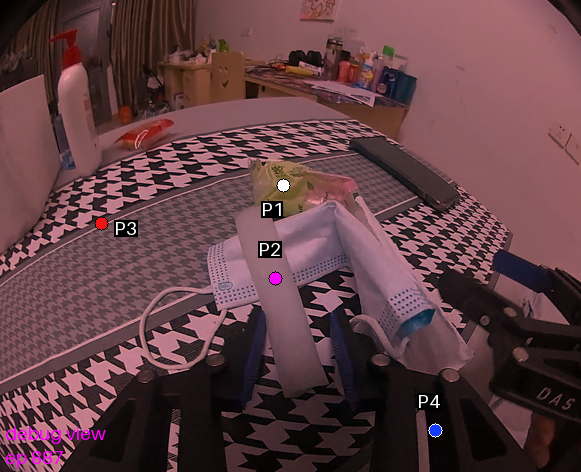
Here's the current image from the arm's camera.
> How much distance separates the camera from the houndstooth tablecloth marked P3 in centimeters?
16.2cm
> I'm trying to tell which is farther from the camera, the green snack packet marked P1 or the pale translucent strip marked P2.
The green snack packet
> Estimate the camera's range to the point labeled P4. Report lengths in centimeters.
4.4cm
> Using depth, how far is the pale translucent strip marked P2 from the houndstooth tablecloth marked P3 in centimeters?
16.7cm
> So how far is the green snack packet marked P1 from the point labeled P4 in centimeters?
15.1cm
